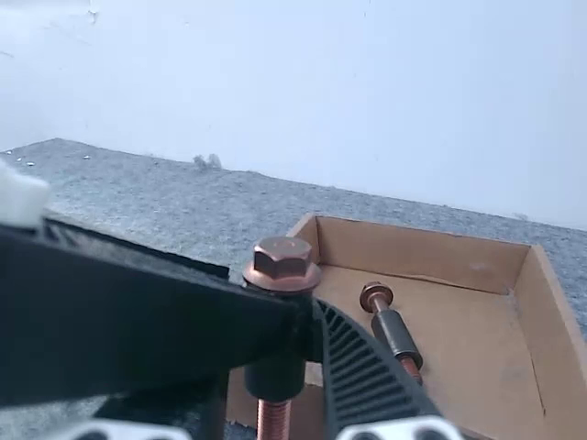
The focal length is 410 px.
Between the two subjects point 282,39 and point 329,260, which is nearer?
point 329,260

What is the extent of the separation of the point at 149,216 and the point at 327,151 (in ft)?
0.65

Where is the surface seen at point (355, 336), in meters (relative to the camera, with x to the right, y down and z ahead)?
(0.013, 0.029, 0.104)

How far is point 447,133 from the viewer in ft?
1.29

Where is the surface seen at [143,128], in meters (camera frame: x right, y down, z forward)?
(-0.211, -0.122, 0.549)

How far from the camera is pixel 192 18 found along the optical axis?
458mm

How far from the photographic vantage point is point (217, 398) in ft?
0.29

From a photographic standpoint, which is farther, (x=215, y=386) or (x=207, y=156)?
(x=207, y=156)

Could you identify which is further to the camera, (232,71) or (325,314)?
(232,71)

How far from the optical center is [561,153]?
0.36 meters

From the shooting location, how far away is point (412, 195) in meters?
0.43

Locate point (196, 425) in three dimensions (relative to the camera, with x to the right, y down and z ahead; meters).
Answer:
(-0.019, 0.037, 0.075)

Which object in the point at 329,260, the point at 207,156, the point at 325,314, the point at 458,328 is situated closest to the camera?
the point at 325,314

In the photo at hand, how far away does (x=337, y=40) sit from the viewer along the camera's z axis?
1.322ft

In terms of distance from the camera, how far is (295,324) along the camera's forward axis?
114 millimetres

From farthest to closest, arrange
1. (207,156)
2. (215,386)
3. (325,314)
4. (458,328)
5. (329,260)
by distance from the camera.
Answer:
(207,156), (329,260), (458,328), (325,314), (215,386)

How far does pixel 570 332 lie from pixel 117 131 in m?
0.56

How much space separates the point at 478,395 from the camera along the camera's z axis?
20.1cm

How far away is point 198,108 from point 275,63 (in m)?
0.12

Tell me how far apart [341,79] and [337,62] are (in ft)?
0.05

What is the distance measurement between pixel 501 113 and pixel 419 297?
201 millimetres

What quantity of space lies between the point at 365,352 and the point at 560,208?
14.18 inches

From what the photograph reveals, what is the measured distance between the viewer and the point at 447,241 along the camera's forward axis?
0.28 m
